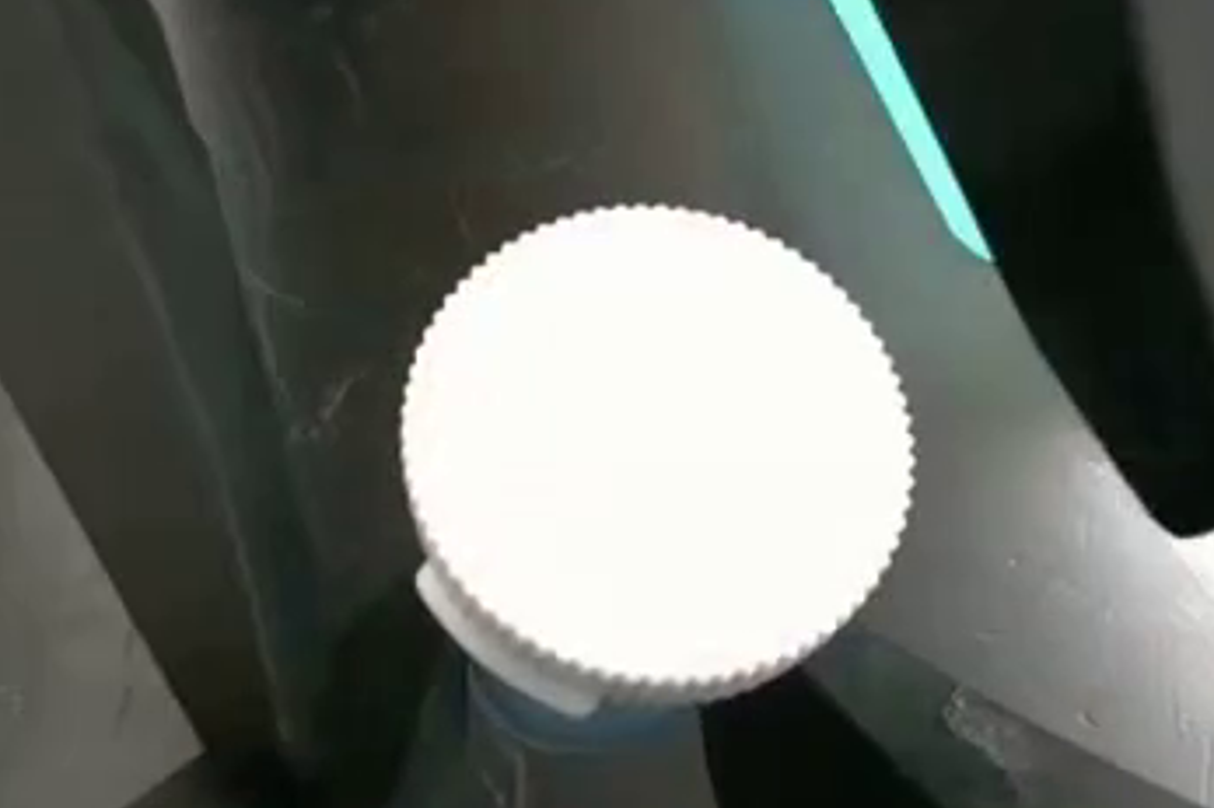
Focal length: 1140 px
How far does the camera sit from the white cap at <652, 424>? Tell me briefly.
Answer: Seen from the camera, the white cap at <652, 424> lies at a depth of 5.7 cm.
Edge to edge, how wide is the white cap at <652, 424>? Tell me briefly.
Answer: The true width of the white cap at <652, 424> is 2.5 cm.
